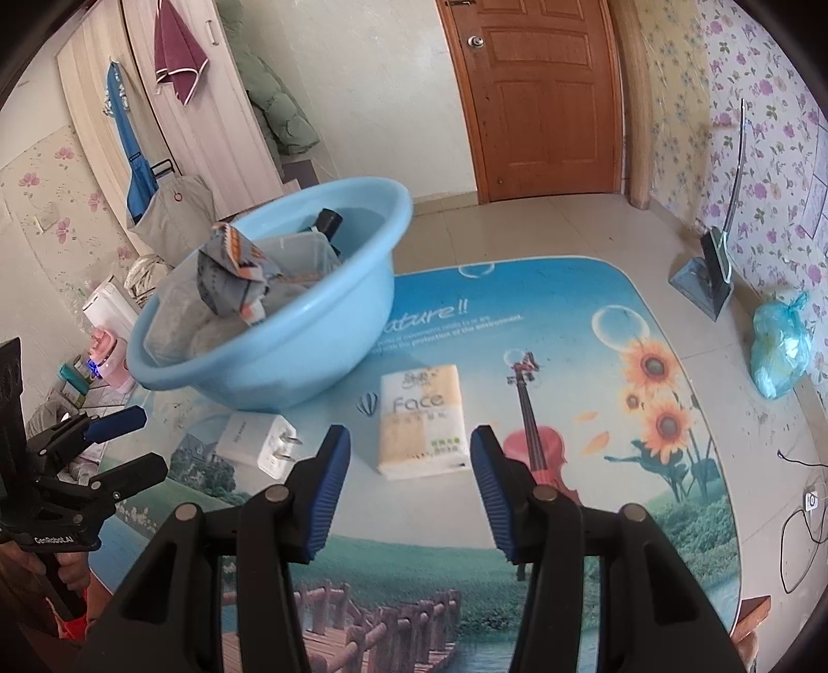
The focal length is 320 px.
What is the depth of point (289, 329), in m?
0.128
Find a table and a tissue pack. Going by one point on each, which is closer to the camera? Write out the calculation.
Table: at (595, 321), depth ≈ 20.5 cm
Tissue pack: at (420, 421), depth ≈ 16.1 cm
Comparison: 16.1 < 20.5
Answer: tissue pack
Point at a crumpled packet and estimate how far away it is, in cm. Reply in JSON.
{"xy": [233, 275], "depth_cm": 12.7}
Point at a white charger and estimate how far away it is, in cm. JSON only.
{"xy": [259, 445], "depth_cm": 16.8}
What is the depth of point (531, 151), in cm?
125.8
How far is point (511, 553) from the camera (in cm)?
6.5
